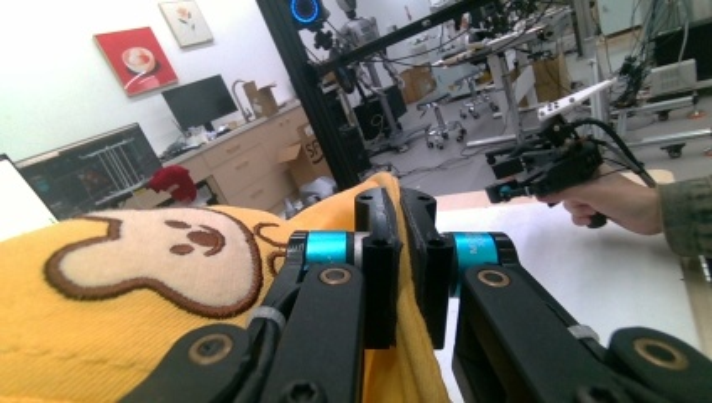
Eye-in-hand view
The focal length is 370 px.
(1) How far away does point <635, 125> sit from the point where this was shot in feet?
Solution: 7.7
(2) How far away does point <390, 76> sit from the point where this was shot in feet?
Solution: 13.8
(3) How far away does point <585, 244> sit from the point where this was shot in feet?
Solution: 1.6
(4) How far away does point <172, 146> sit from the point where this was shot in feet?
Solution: 9.6
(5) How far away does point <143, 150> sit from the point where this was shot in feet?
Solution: 6.0
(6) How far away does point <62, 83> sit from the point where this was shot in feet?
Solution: 8.9
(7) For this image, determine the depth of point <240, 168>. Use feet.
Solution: 10.3
